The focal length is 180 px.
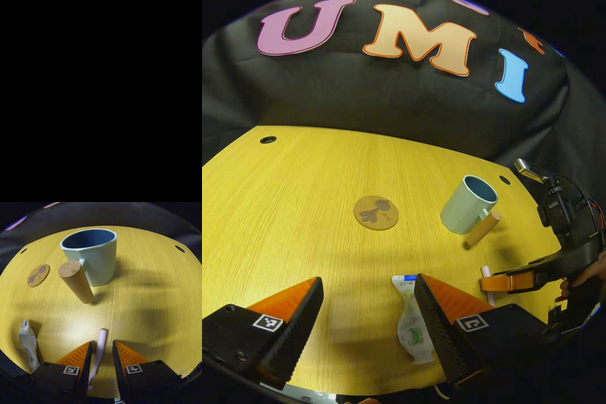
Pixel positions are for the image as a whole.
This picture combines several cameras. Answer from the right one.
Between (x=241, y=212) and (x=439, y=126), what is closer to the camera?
(x=241, y=212)

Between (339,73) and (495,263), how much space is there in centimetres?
67.4

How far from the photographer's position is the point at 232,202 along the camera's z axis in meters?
0.218

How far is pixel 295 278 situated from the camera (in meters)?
0.180

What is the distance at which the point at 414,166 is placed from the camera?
489 millimetres

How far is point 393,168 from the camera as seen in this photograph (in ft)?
1.477

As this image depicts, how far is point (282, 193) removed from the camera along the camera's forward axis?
0.278m

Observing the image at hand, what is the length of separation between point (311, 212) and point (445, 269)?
0.806 feet

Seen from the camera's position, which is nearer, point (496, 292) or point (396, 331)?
point (396, 331)

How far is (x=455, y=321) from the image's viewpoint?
7.1cm

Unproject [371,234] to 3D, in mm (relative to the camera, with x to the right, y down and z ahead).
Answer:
(-51, 59, 277)

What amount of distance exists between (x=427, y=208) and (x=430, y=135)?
15.17 inches

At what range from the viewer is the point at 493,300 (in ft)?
0.789

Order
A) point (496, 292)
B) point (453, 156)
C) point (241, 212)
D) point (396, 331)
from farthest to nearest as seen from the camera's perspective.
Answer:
point (453, 156) → point (496, 292) → point (241, 212) → point (396, 331)

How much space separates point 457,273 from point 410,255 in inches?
3.50

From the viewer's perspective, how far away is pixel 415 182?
0.429 metres

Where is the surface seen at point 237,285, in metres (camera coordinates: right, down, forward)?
(-0.209, 0.126, 0.131)
